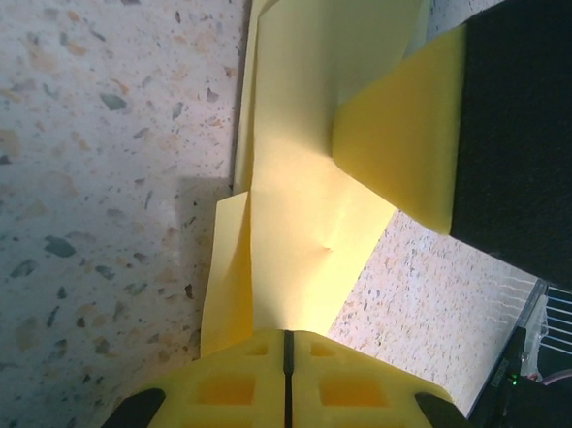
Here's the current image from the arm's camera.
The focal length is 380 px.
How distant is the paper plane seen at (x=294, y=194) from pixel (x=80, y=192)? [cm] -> approx. 5.3 centimetres
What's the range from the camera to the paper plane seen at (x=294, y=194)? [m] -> approx. 0.101 metres
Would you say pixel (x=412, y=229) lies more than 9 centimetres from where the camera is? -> yep
